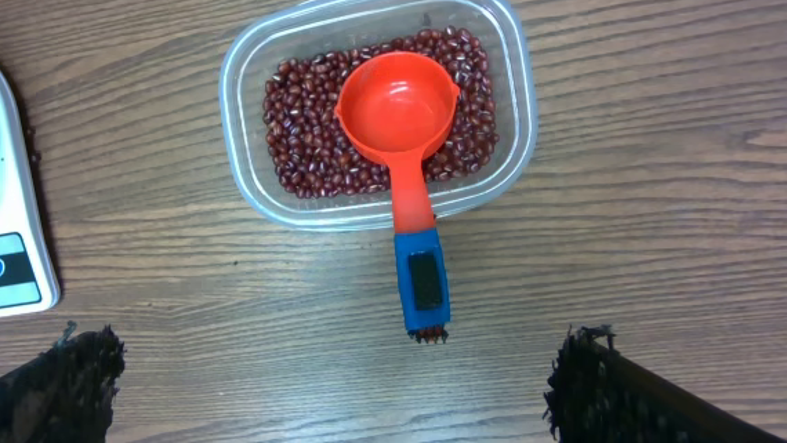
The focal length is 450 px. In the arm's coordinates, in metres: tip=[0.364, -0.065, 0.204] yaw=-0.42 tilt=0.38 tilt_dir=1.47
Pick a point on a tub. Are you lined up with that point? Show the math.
Tub: pixel (249, 58)
Where the gripper would land: (381, 221)
Gap right in the image ≈ -0.069 m
Gap up in the image ≈ 0.095 m
Image right, in the arm's axes = (cos(yaw), sin(yaw)) = (cos(-0.42), sin(-0.42)) = (0.913, -0.408)
Image up, in the arm's axes = (-sin(yaw), cos(yaw)) = (0.408, 0.913)
Move = gap right · image right + gap up · image up = -0.069 · (0.913, -0.408) + 0.095 · (0.408, 0.913) = (-0.024, 0.115) m
Target = tip + move = (0.364, -0.065) + (-0.024, 0.115) = (0.340, 0.050) m
Length of the move = √((-0.024)² + 0.115²) = 0.117 m
Lined up (within 0.02 m)? 0.117 ≥ 0.02, so no
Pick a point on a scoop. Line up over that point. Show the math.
Scoop: pixel (395, 104)
Where the gripper would land: (381, 221)
Gap right in the image ≈ 0.009 m
Gap up in the image ≈ 0.074 m
Image right, in the arm's axes = (cos(yaw), sin(yaw)) = (cos(-0.42), sin(-0.42)) = (0.913, -0.408)
Image up, in the arm's axes = (-sin(yaw), cos(yaw)) = (0.408, 0.913)
Move = gap right · image right + gap up · image up = 0.009 · (0.913, -0.408) + 0.074 · (0.408, 0.913) = (0.038, 0.064) m
Target = tip + move = (0.364, -0.065) + (0.038, 0.064) = (0.402, -0.001) m
Length of the move = √(0.038² + 0.064²) = 0.074 m
Already lined up (within 0.02 m)? 0.074 ≥ 0.02, so no
